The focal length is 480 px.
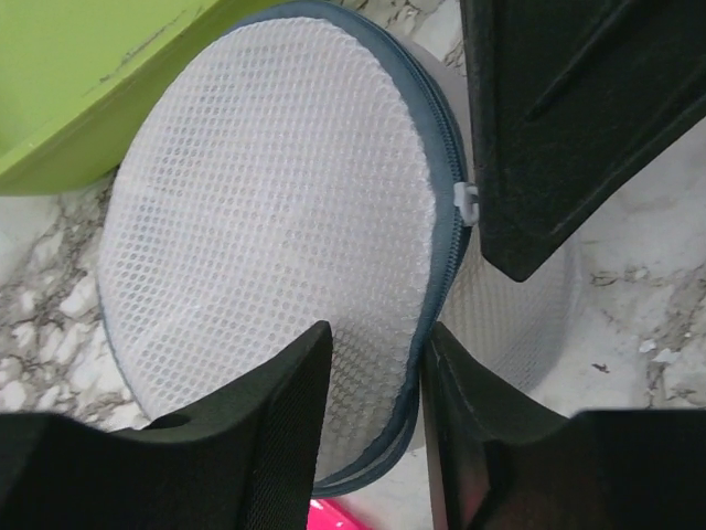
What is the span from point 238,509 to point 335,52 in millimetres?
128

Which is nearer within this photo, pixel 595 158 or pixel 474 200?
pixel 595 158

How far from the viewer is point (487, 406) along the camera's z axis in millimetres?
78

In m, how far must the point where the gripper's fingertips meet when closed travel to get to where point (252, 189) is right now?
0.064

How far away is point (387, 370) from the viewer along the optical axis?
130 millimetres

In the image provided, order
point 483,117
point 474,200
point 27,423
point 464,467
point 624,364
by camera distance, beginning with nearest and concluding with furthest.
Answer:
point 27,423 < point 464,467 < point 483,117 < point 474,200 < point 624,364

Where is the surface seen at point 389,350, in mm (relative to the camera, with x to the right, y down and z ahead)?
(10, 23, 129)

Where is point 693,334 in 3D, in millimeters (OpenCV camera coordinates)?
(175, 35, 228)

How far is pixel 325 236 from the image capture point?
0.148 metres

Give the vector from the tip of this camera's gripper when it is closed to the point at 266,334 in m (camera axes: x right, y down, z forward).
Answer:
(-0.035, 0.002, 0.010)

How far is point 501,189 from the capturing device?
98 millimetres

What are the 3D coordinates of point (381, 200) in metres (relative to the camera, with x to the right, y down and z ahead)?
(0.008, -0.018, 0.136)

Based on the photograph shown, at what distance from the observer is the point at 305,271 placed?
15.2cm

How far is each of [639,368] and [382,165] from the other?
190mm

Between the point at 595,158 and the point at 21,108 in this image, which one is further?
the point at 21,108

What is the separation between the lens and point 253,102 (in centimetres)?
16.8

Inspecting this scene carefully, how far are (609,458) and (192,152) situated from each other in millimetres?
179

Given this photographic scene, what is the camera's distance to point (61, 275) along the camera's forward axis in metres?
0.358

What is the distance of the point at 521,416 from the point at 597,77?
0.062 meters

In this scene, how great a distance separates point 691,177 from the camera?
0.234 metres

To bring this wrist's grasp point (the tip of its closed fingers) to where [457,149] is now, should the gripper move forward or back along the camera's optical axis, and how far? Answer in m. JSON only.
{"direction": "back", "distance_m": 0.021}

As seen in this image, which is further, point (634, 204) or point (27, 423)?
point (634, 204)

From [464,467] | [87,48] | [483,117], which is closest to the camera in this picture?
[464,467]

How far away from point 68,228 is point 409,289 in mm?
321

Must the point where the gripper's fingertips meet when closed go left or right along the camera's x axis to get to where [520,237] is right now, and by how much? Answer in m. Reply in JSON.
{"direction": "right", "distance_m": 0.029}

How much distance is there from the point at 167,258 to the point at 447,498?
0.451 feet

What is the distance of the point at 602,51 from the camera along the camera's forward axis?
8.2 cm
